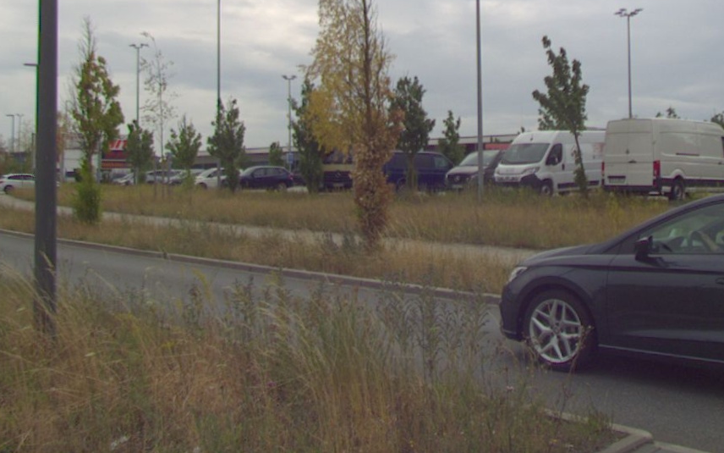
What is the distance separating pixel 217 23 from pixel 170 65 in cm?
1110

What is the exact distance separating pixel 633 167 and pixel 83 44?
1582 cm

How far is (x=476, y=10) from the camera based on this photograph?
93.2ft

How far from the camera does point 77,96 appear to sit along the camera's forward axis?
21785 millimetres

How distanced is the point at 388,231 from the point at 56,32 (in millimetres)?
7677

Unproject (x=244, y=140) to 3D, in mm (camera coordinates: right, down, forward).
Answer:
(-5987, -4285, 42884)

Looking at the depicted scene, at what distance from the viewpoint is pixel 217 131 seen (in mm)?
42864

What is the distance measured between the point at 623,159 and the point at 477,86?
5901 mm

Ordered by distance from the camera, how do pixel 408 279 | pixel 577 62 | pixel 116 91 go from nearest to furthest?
pixel 408 279 → pixel 116 91 → pixel 577 62

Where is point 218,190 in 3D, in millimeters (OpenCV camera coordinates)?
(-7539, -1853, 44957)

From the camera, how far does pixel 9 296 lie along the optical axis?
352 inches

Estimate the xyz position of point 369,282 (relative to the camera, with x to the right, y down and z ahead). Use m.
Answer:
(0.11, 0.76, 12.03)

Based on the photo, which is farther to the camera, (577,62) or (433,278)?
(577,62)

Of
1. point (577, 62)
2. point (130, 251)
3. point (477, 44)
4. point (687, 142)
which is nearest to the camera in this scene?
point (130, 251)

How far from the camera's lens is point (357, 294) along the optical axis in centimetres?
1158

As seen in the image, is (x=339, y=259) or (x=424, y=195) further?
(x=424, y=195)

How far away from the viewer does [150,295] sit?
35.5 feet

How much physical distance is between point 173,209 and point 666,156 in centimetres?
1640

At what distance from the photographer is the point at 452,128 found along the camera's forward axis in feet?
216

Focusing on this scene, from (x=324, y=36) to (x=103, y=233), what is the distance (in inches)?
325

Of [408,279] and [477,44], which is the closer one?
[408,279]

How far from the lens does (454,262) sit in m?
13.0

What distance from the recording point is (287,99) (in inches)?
1421
